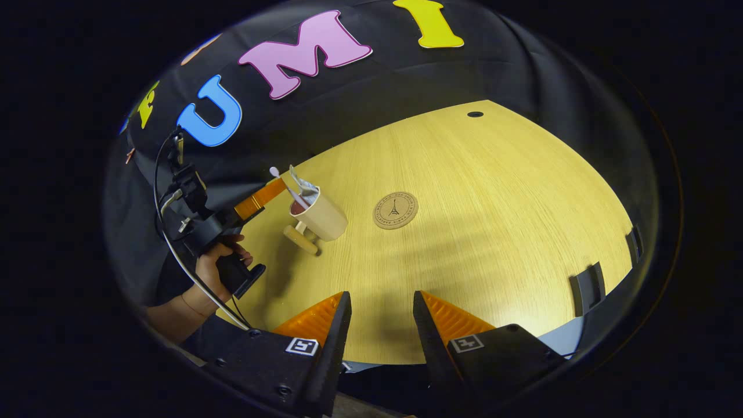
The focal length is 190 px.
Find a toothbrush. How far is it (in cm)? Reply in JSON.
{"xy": [300, 202], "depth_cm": 34.0}
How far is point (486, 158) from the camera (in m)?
0.334
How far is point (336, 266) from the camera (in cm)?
33.0
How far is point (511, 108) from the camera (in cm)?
51.6
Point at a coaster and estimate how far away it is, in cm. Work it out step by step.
Position in the image: (396, 209)
Edge pixels: (374, 220), (416, 200)
Span in the image = sqrt((416 - 374)**2 + (220 - 200)**2) = 47 px
True span ~ 9.3 cm
Distance from the camera = focal length * true span / span in the image = 190 * 9.3 / 47 = 37.6 cm
